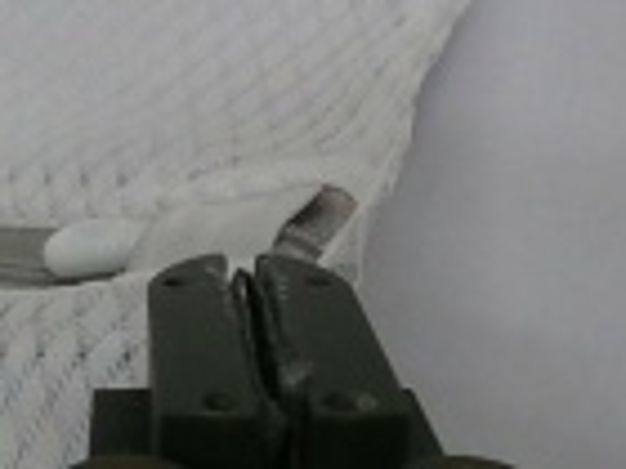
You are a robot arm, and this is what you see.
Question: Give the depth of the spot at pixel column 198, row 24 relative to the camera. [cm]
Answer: About 17.4cm from the camera.

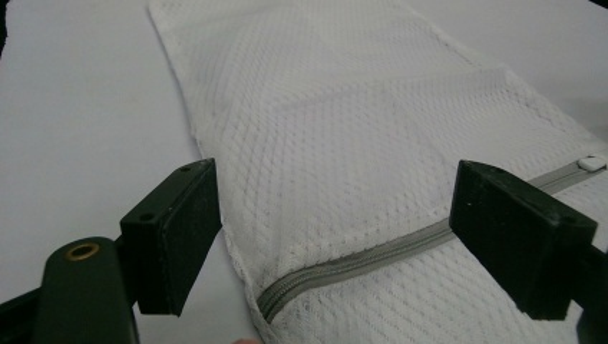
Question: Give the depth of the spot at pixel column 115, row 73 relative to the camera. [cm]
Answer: About 23.5cm from the camera.

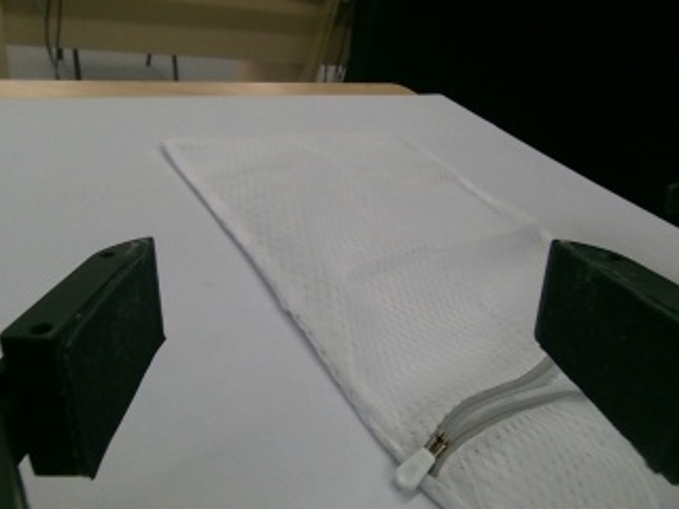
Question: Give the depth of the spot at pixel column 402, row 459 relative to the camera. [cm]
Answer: About 21.7cm from the camera.

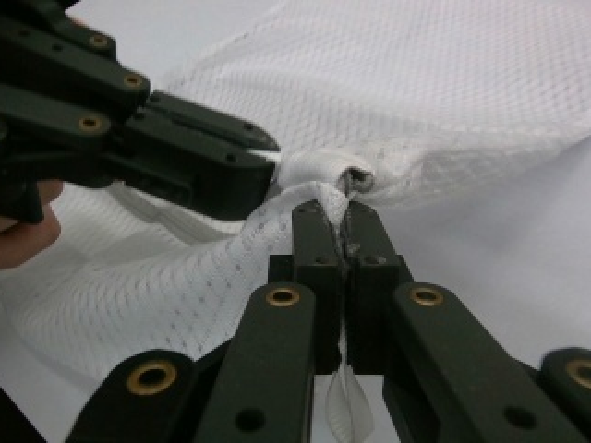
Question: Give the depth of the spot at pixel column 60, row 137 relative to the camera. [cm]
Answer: About 10.4cm from the camera.

